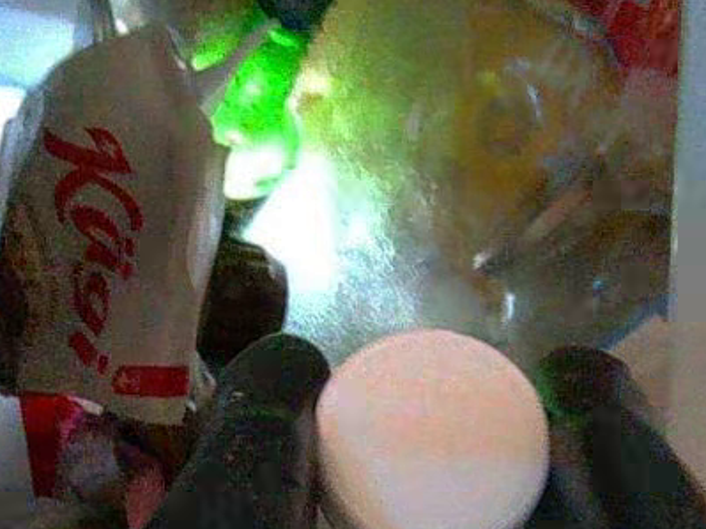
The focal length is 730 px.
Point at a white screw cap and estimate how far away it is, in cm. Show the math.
Pixel: (434, 446)
Endpoints: (321, 462), (549, 446)
Size in the image = sqrt((549 - 321)^2 + (462 - 446)^2) = 229 px
Real size ≈ 2.6 cm
Depth = focal length * real size / size in the image = 730 * 2.6 / 229 = 8.3 cm
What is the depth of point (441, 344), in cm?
8.7
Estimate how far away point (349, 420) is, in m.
0.083
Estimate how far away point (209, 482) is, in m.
0.068
